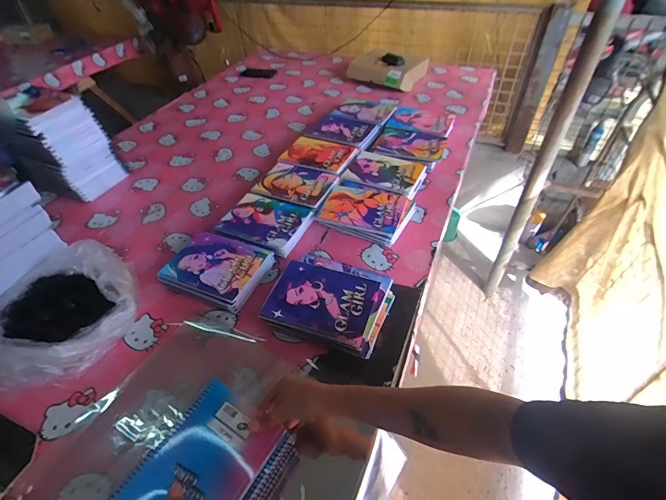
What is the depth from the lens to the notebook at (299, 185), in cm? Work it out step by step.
Opposite edges: (251, 192), (337, 177)
Physical size across the line of sight ≈ 24.1 cm
Size in pixels = √((337 - 251)² + (192 - 177)²) = 87 px
Focal length ≈ 350 px
Distance = focal length · physical size / size in pixels = 350 · 24.1 / 87 = 97.0 cm
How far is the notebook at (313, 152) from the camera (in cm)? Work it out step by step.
Opposite edges: (278, 161), (358, 151)
Physical size across the line of sight ≈ 24.5 cm
Size in pixels = √((358 - 278)² + (161 - 151)²) = 81 px
Distance = focal length · physical size / size in pixels = 350 · 24.5 / 81 = 105.9 cm
